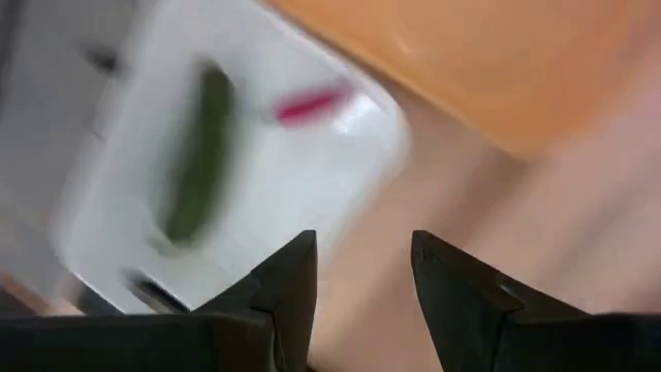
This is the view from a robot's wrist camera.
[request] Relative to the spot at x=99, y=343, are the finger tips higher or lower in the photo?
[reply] Higher
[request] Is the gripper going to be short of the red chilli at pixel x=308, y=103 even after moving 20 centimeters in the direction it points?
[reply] No
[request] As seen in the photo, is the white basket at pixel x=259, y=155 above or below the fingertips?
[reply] Above
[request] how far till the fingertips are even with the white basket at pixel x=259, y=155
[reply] 14.4 centimeters
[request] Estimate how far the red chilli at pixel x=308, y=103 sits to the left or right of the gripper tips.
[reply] Left 2.8 centimeters
